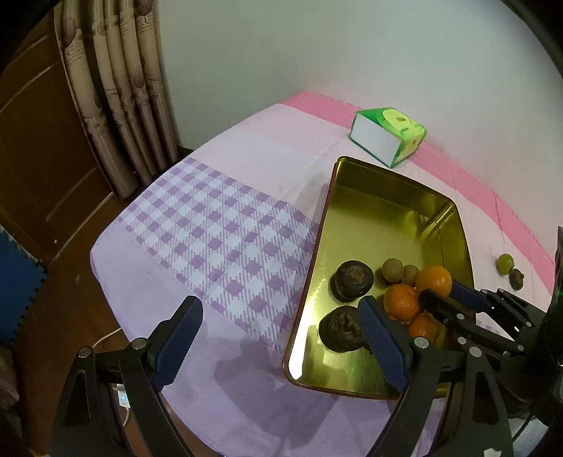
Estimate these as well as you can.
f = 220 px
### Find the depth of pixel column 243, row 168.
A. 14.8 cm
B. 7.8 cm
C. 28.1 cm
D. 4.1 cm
C

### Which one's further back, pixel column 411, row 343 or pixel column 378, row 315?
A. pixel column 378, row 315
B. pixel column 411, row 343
A

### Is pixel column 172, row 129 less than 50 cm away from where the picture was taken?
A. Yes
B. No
B

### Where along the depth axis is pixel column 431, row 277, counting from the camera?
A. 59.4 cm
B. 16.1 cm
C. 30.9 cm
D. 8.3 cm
B

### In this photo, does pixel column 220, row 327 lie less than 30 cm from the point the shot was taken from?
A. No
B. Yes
B

